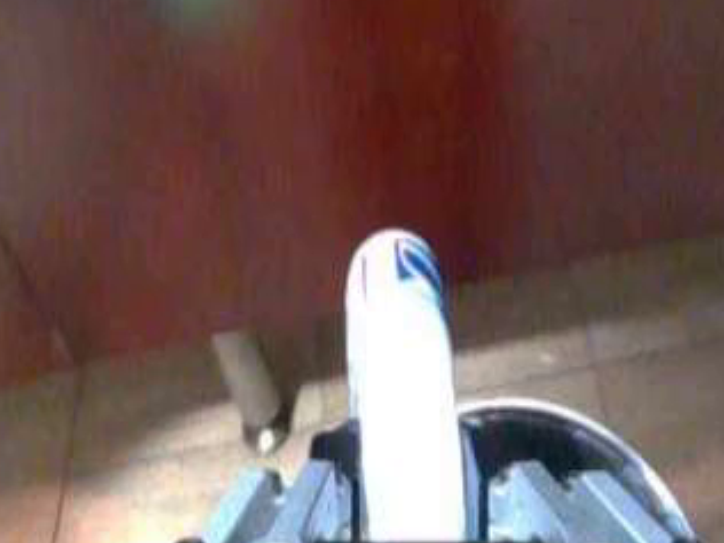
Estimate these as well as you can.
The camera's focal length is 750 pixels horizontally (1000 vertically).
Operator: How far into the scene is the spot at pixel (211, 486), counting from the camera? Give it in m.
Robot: 0.833 metres
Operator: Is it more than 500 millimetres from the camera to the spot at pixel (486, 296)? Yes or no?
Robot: Yes
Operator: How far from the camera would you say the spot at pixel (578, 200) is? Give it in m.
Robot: 0.611 metres
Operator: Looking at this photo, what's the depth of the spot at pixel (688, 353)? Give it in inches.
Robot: 31.9 inches
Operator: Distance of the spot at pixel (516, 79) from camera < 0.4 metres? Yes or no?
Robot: No
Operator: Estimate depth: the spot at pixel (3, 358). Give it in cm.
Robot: 66.6 centimetres
